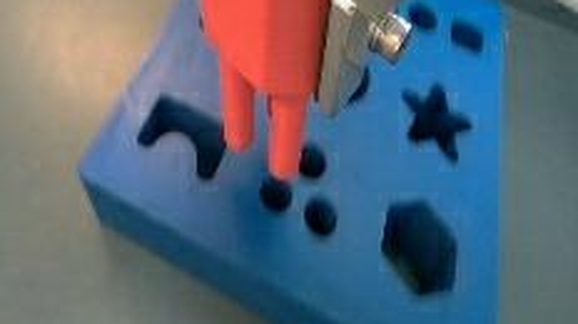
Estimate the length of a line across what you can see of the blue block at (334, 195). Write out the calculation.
Real span ≈ 24.1 cm
Edge pixels: (87, 189), (498, 199)
Apparent span = √((498 − 87)² + (199 − 189)²) = 411 px
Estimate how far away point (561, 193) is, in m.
0.29
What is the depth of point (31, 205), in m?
0.26
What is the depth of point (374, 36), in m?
0.11
